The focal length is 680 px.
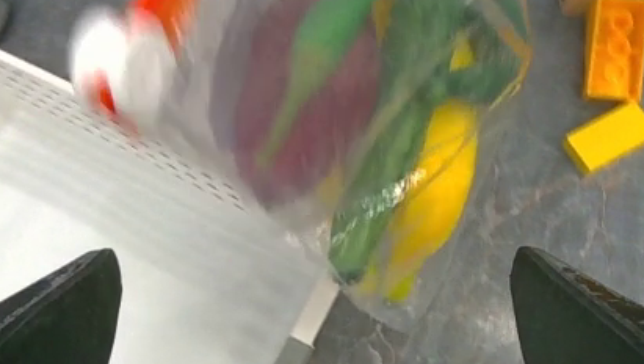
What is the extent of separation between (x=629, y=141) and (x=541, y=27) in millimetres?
101

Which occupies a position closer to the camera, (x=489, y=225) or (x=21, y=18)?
(x=489, y=225)

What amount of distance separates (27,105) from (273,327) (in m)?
0.227

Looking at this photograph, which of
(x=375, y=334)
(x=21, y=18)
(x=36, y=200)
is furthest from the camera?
(x=21, y=18)

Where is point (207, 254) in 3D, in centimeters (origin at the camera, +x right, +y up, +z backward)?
(-7.1, -4.5, -42.1)

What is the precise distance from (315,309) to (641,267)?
20.0cm

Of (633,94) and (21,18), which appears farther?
(21,18)

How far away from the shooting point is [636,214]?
401 millimetres

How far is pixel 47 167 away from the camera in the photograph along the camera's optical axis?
0.458 metres

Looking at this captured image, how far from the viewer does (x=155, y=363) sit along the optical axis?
0.400 metres

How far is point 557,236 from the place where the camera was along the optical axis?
402 mm

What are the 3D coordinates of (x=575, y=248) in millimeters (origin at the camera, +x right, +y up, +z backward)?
(149, -39, -398)

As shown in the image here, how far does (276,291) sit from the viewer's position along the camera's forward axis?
1.337ft

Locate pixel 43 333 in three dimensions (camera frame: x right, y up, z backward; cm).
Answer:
(-4.4, -2.4, -10.7)

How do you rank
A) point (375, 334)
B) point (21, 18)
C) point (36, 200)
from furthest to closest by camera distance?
point (21, 18) → point (36, 200) → point (375, 334)

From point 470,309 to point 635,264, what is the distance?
0.324 feet

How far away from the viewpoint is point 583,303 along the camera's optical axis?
10.8 centimetres

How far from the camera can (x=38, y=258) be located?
434 millimetres

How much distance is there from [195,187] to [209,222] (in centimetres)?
2.6

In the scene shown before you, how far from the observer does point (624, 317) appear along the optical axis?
10.1cm

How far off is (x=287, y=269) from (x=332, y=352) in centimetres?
5.6

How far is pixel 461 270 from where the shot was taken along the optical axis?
0.401 metres

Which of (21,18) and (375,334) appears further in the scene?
(21,18)
